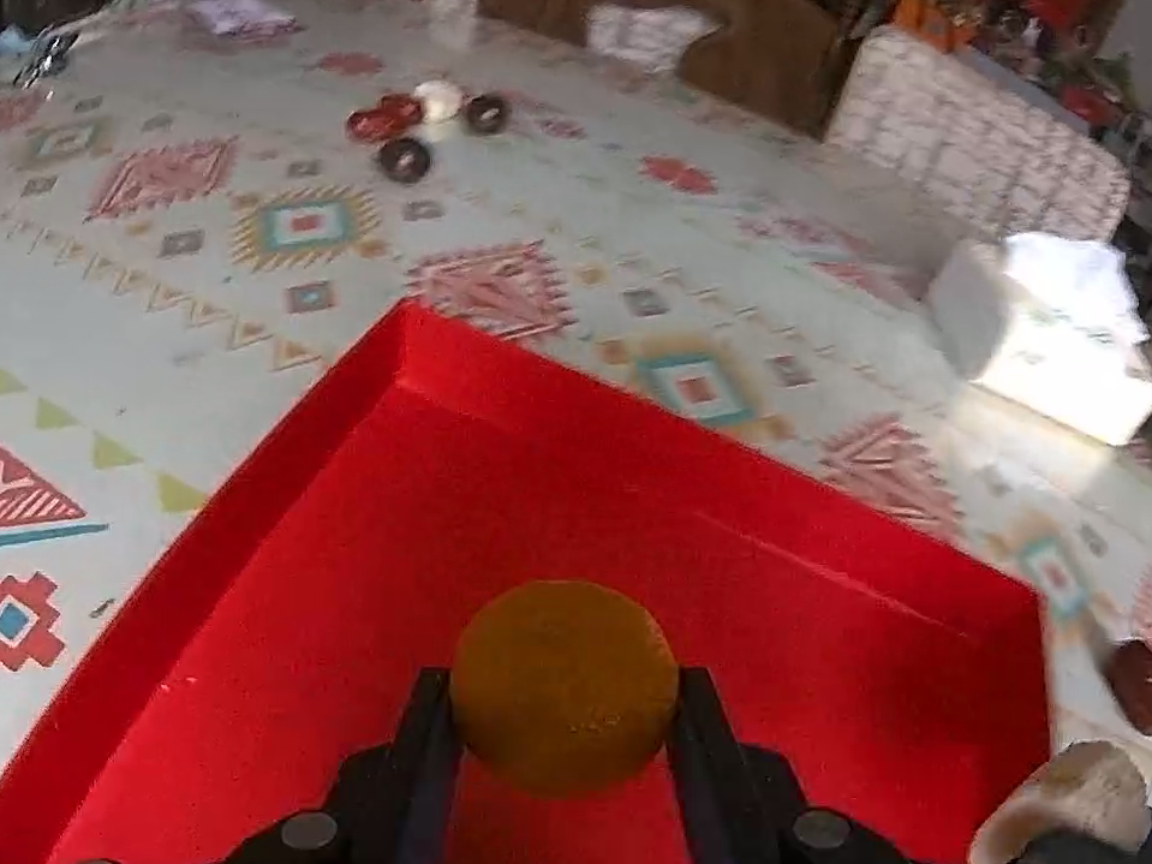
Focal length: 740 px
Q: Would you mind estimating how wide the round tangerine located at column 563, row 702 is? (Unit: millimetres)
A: Just about 35 mm.
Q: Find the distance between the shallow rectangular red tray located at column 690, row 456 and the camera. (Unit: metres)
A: 0.226 m or so.
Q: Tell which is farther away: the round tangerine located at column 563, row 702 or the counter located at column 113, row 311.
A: The farther one is the counter.
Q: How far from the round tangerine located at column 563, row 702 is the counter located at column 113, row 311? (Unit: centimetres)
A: About 24.1 cm apart.
